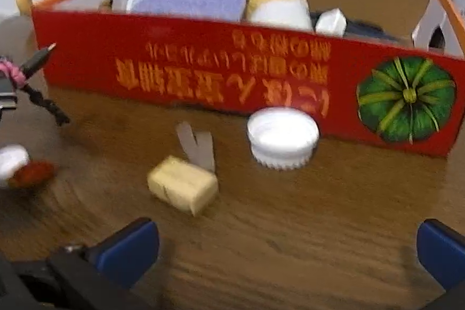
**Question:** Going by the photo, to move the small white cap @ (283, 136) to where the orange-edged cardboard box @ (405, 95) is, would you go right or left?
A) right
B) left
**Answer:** A

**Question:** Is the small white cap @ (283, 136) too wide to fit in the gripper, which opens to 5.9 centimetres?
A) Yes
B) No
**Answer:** B

